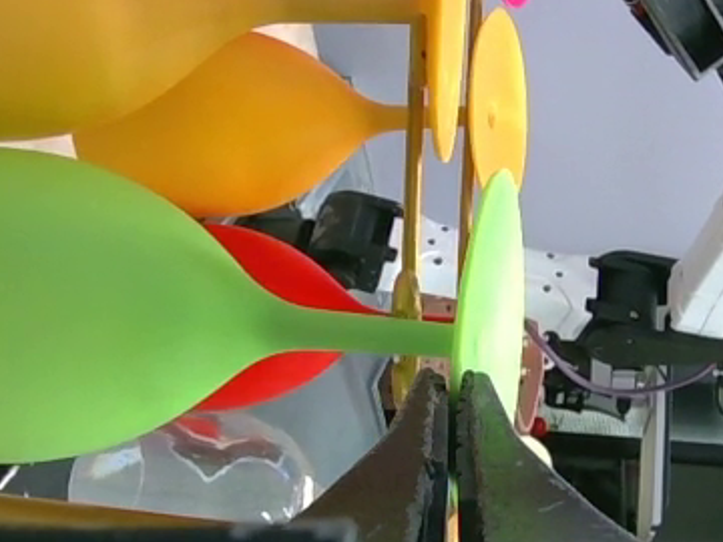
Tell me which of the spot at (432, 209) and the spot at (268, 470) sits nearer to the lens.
spot at (268, 470)
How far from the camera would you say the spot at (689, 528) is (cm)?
458.0
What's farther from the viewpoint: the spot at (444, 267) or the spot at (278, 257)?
spot at (444, 267)
